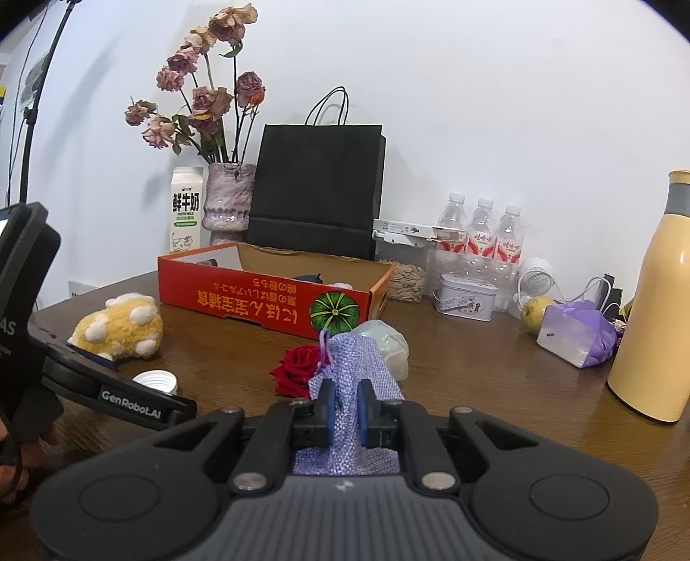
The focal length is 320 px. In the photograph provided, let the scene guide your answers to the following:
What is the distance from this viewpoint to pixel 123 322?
253mm

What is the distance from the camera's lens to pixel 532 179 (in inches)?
22.38

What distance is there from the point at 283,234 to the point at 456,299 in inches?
13.71

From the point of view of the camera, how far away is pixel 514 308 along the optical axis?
614 mm

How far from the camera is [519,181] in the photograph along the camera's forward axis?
0.577 meters

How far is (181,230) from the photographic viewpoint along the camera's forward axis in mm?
606

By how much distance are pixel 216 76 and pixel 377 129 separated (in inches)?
20.85

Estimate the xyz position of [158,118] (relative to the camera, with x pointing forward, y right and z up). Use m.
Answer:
(0.482, -0.385, 0.395)

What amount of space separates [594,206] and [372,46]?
0.630 m

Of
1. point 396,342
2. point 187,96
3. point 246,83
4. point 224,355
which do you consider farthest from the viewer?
point 187,96

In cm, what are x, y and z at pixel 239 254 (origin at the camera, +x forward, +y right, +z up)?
(63.0, -21.9, 11.8)

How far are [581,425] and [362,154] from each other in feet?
1.748

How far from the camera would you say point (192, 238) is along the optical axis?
0.623 meters

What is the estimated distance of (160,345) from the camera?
1.040ft

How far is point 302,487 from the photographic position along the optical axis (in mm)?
54

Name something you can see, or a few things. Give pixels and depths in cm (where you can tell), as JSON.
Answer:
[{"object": "purple mesh pouch", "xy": [355, 367]}, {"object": "rose", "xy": [298, 367], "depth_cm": 26.1}, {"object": "yellow flask", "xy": [650, 302]}]

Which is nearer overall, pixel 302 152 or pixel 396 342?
pixel 396 342

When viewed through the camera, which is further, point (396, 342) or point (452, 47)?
point (452, 47)
